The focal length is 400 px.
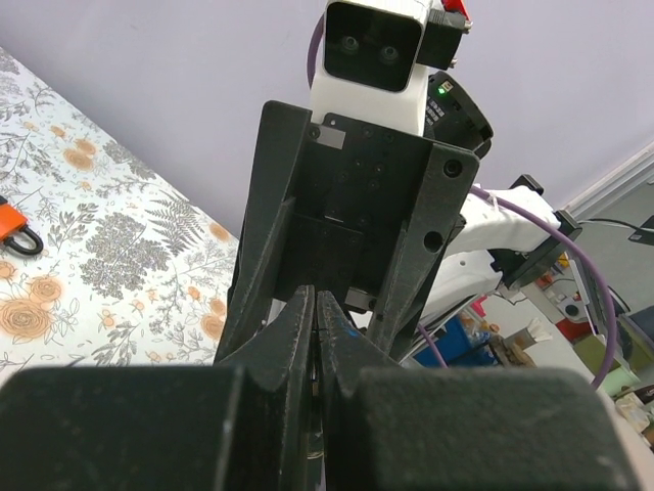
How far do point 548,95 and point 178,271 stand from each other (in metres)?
0.639

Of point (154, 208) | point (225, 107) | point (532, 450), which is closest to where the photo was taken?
point (532, 450)

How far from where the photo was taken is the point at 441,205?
0.169 metres

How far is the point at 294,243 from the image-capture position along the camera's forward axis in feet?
0.632

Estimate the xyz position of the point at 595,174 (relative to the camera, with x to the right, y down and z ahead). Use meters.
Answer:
(0.489, -0.132, 0.701)

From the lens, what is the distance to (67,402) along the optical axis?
0.032m

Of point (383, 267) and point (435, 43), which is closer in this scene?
point (435, 43)

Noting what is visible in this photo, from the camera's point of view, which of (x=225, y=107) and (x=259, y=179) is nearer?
(x=259, y=179)

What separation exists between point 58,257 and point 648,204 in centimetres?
89.7

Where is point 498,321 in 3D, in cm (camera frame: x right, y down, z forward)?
(112.0, 45.3, 249.5)

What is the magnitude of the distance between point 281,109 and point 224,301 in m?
0.452

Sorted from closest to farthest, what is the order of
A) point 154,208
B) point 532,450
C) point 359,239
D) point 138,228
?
point 532,450, point 359,239, point 138,228, point 154,208

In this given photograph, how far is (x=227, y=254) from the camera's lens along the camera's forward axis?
0.676 m

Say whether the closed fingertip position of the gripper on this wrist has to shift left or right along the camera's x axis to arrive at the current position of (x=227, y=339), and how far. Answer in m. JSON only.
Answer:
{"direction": "left", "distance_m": 0.032}

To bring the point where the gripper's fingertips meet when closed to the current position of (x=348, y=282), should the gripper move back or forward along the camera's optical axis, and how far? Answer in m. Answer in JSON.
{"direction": "forward", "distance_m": 0.045}

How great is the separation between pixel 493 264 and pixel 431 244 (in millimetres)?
368

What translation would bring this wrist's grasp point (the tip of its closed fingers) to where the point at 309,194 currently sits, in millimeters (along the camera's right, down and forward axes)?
(-3, -44, 40)

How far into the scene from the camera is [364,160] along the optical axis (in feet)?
0.605

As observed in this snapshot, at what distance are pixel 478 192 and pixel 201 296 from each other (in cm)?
38.2

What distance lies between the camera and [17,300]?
0.369m

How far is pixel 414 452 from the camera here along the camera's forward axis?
0.111 ft

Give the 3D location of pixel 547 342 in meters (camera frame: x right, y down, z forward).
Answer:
(1.449, 0.589, 2.522)

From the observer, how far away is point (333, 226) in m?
0.190

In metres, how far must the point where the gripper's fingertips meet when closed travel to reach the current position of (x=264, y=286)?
0.026

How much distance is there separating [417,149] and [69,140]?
1.883 ft

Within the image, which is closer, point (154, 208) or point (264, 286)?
point (264, 286)

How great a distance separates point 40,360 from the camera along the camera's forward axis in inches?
13.72
